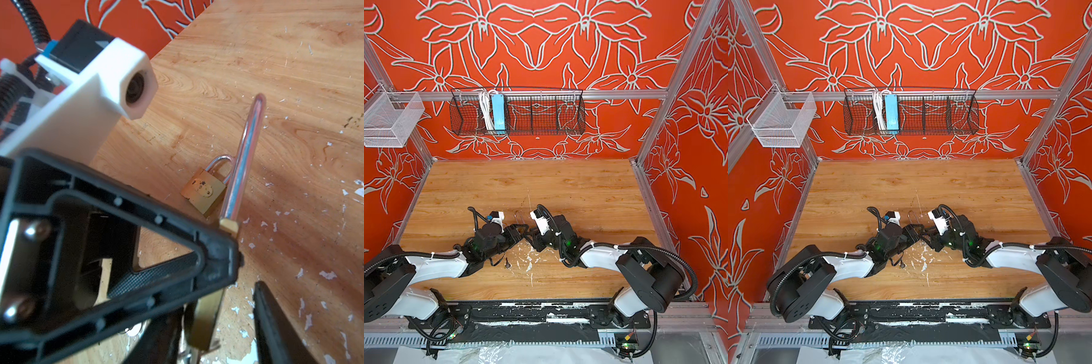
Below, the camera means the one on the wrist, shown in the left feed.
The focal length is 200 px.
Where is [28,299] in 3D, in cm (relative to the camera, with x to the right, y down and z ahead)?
(-4.5, 3.3, 7.2)

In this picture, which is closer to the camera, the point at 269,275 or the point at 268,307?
the point at 268,307

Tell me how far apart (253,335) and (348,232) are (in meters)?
0.109

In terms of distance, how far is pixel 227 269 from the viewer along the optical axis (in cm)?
7.5

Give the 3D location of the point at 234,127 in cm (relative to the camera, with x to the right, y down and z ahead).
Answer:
(7.5, -7.2, 27.7)

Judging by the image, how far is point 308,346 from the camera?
13.2 cm

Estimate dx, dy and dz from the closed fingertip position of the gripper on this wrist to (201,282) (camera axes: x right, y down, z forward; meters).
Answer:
(-0.009, -0.013, -0.019)

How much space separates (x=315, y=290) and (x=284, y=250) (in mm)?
35

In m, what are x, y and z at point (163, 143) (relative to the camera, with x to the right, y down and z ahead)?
(-0.027, -0.059, 0.341)

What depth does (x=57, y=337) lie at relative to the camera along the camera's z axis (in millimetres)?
70

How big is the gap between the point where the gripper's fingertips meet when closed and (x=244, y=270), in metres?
0.099

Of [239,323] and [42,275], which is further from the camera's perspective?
[239,323]

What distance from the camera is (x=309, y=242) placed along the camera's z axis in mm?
161

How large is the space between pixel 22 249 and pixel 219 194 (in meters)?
0.173

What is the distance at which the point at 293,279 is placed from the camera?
155mm

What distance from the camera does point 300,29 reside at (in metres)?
0.311

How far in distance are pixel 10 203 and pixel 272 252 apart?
0.576 ft

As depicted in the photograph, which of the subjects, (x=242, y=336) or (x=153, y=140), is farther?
(x=153, y=140)

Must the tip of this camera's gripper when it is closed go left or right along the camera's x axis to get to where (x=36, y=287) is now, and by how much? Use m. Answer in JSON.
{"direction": "left", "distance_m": 0.061}

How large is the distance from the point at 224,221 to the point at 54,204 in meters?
0.059

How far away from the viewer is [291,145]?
215mm

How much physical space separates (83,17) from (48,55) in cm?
50.3

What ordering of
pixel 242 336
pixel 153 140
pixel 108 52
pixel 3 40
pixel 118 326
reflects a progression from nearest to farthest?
pixel 118 326 → pixel 108 52 → pixel 242 336 → pixel 153 140 → pixel 3 40

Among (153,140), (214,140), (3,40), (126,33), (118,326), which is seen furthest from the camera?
(126,33)

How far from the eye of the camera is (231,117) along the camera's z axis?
29.1 centimetres

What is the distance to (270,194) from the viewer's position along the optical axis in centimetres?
20.1

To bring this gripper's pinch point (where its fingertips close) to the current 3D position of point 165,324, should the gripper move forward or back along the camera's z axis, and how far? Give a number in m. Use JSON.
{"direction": "back", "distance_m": 0.022}
